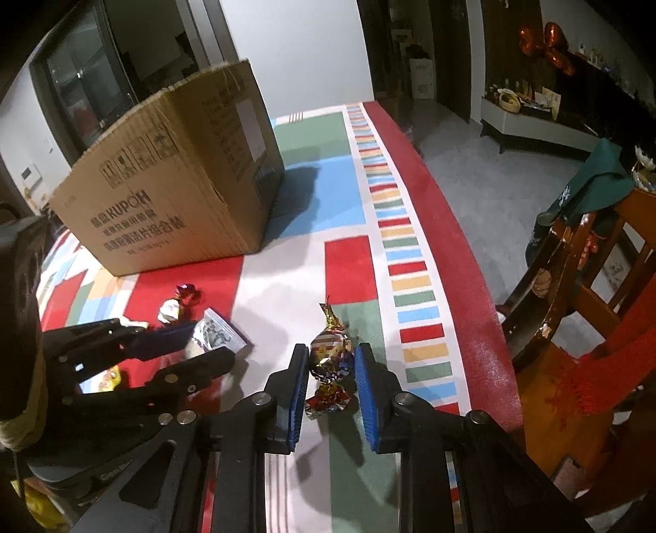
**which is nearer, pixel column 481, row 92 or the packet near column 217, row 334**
packet near column 217, row 334

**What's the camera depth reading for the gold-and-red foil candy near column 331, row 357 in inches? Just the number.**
4.4

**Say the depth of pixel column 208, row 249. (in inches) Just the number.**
7.9

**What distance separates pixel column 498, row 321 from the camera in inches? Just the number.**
5.2

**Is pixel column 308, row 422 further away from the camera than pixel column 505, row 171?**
No.

